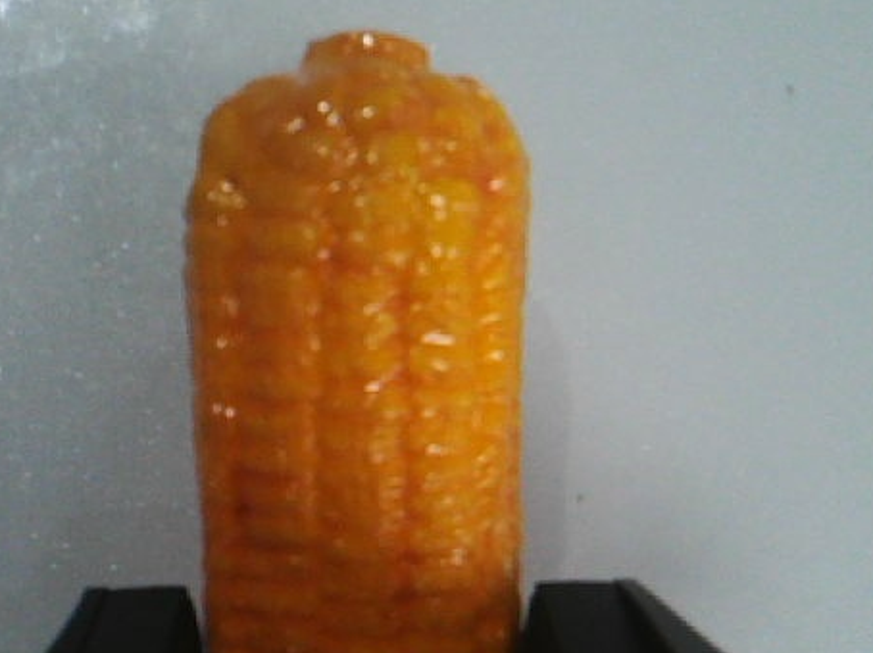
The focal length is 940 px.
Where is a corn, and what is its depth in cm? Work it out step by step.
Position in the image: (358, 206)
Edge pixels: (199, 459), (518, 459)
Size in pixels = 518 - 199 = 319 px
Actual size ≈ 3.6 cm
Distance = focal length · actual size / size in pixels = 940 · 3.6 / 319 = 10.6 cm
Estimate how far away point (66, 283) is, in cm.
14.7
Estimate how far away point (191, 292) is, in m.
0.107
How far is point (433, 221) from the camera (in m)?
0.100
